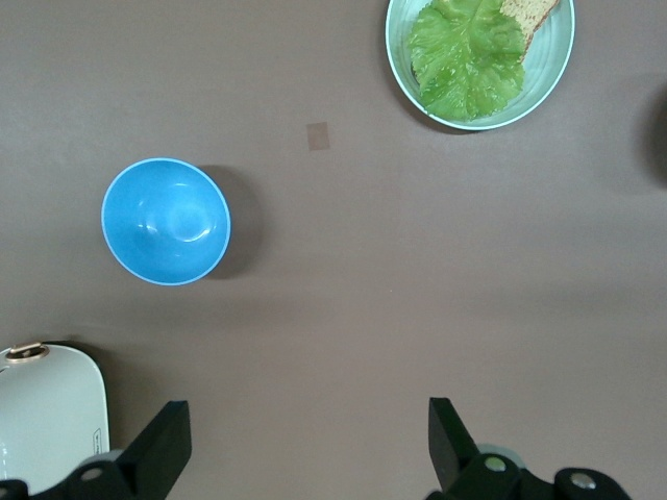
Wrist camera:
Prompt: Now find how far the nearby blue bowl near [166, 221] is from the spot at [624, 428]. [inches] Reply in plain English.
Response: Somewhere around 25.3 inches.

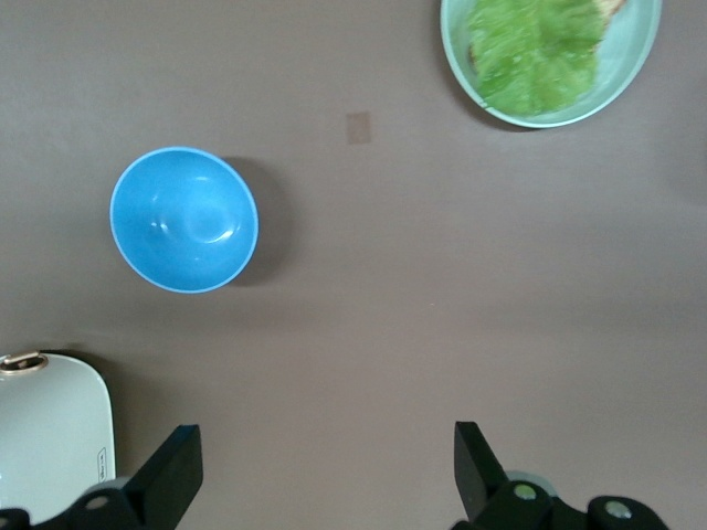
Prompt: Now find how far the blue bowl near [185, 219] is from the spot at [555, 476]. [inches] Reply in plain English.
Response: Somewhere around 20.8 inches.

